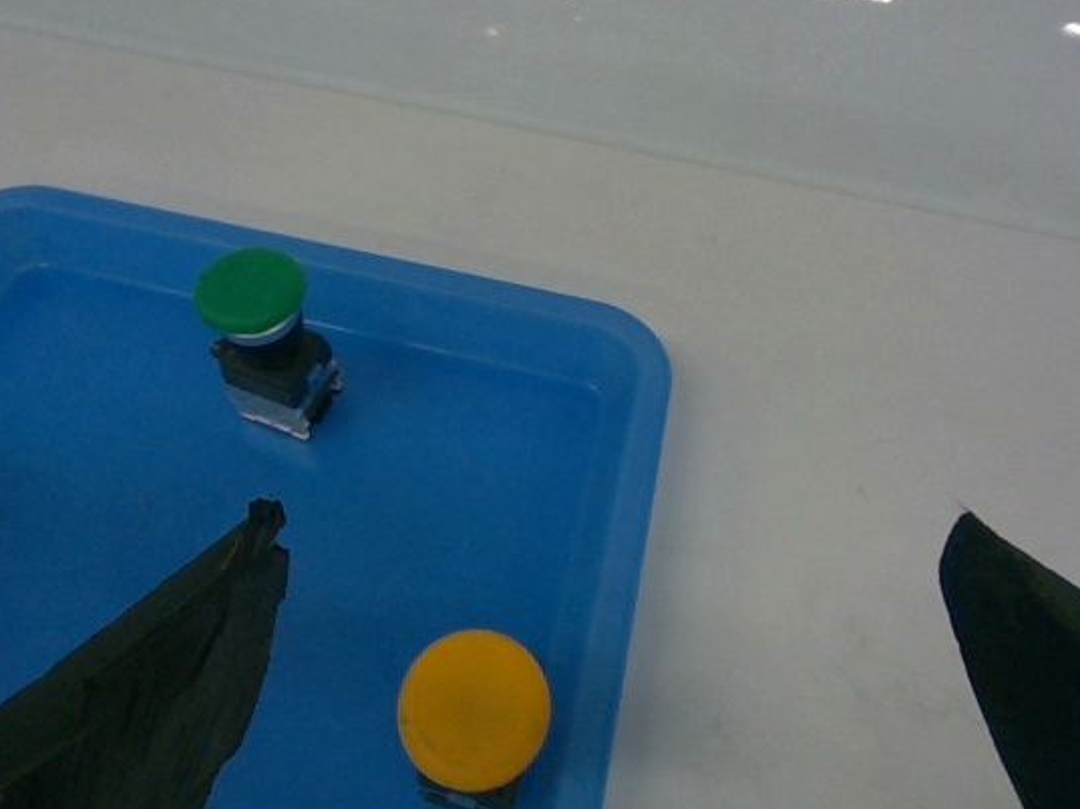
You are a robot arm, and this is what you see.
**Question:** Is the green button at pixel [252, 290] small enough across to fit a 20mm opening? Reply YES or NO.
**Answer:** NO

**Question:** Which one is closer to the lens, the yellow button at pixel [471, 707] or the green button at pixel [252, 290], in this image?
**Answer:** The yellow button

